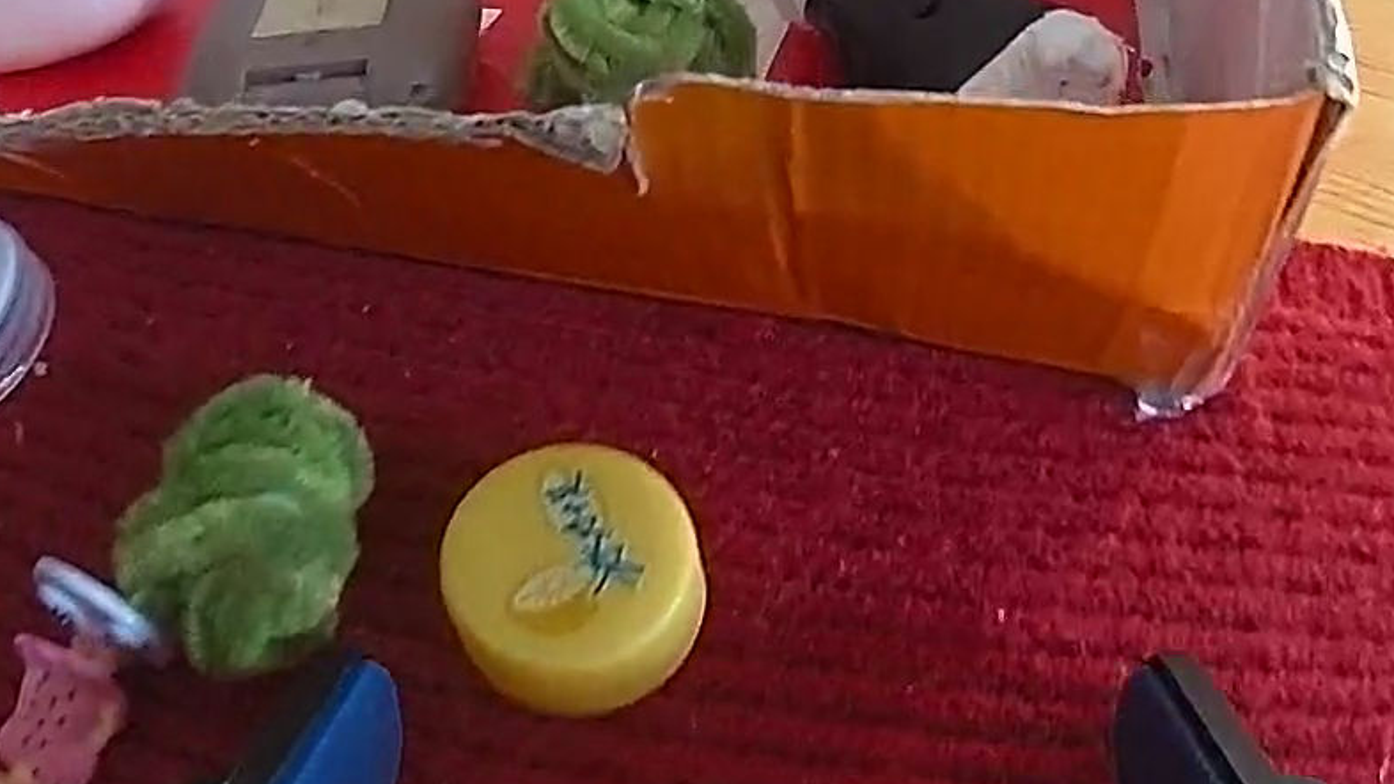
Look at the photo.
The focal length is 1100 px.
Q: Before I do anything, I need to know how wide the yellow cap is.
A: 0.028 m.
Q: Measure the yellow cap seen at (577,591) to the green pompom seen at (242,543), straight line.
A: 0.036 m.
